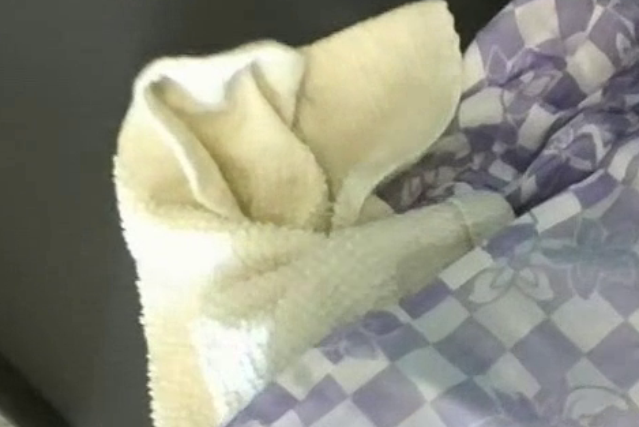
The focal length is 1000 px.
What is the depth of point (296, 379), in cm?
26.4
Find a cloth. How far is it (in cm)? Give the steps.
Pixel: (271, 130)
Edges: (139, 286), (505, 205)
Apparent span = √((505 − 139)² + (286 − 205)²) = 375 px
Actual span ≈ 12.3 cm
Distance = focal length × actual span / apparent span = 1000 × 12.3 / 375 = 32.8 cm
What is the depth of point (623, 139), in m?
0.297
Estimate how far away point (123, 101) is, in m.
0.340
